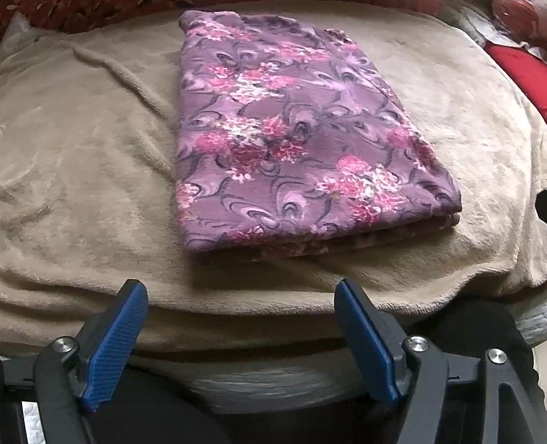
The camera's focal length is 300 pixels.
Depth estimate for pixel x=272, y=136, please. (in mm) Answer: 216
Estimate how far from the lens the folded purple floral cloth located at x=295, y=132 is. (in mm) Answer: 220
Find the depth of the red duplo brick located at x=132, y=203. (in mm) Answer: Not in this picture.
